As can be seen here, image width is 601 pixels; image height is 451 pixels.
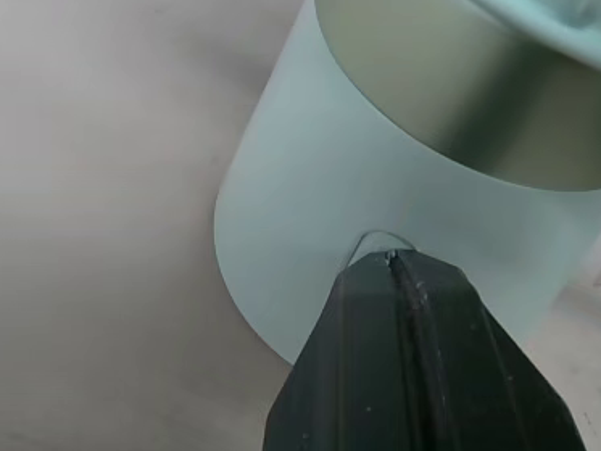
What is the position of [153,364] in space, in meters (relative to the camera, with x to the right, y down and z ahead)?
(-0.029, 0.028, 0.129)

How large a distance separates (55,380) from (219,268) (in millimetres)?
41

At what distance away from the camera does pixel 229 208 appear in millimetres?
138

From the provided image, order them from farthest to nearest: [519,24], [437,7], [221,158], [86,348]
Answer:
[221,158] > [86,348] > [437,7] > [519,24]

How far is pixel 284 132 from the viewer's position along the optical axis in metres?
0.12

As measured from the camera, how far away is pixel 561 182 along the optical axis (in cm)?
9.4

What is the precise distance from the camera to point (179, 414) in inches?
4.89

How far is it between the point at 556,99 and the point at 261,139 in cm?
5.8

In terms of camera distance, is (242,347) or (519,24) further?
(242,347)

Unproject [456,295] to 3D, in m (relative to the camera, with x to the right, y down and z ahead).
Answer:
(0.021, 0.009, 0.084)

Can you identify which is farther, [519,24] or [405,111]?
[405,111]

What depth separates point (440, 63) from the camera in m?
0.09

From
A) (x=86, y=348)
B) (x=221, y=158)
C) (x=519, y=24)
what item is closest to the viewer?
(x=519, y=24)

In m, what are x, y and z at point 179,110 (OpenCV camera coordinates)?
(-0.032, -0.031, 0.173)

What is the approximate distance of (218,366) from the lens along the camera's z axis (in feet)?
0.43

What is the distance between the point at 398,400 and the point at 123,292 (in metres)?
0.09

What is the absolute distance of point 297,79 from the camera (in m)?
0.11

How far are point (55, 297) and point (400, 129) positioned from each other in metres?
0.08

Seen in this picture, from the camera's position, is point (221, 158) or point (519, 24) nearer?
point (519, 24)

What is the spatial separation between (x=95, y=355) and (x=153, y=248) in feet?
0.09

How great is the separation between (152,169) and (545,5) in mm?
117

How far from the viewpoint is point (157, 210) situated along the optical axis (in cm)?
15.2

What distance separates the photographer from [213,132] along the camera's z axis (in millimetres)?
171
